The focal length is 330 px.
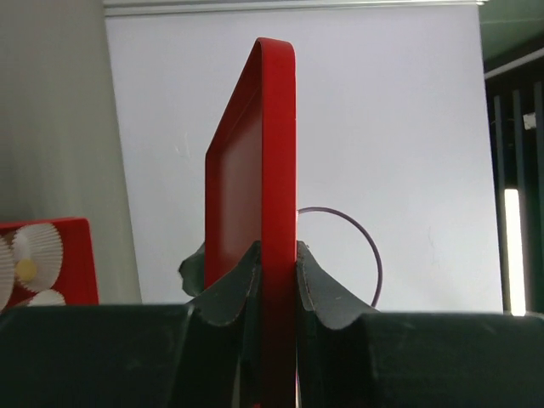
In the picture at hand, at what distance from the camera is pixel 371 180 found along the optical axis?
0.843m

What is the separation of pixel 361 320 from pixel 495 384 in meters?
0.012

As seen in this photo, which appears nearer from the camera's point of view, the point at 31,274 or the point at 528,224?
the point at 31,274

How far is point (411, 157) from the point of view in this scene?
85.5 cm

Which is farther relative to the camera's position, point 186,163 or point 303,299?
point 186,163

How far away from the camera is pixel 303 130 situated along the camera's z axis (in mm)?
815

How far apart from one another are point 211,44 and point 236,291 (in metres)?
0.810

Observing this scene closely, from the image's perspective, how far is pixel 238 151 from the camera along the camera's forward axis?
223 millimetres

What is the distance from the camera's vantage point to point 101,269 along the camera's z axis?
0.549 meters

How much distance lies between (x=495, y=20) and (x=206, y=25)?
201.8cm

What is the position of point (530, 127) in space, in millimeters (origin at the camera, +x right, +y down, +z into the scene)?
(1625, -489, 2096)

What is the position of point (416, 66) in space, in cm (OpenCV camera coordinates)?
(36.1, -35.4, 84.6)

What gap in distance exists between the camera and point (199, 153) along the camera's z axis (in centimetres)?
78.6

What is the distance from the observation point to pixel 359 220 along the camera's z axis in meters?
0.845

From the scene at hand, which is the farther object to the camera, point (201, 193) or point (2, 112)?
point (201, 193)

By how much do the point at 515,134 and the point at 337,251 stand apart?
6.621ft

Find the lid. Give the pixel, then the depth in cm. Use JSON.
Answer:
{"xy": [274, 153], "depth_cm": 11.6}

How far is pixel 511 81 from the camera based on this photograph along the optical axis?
87.98 inches
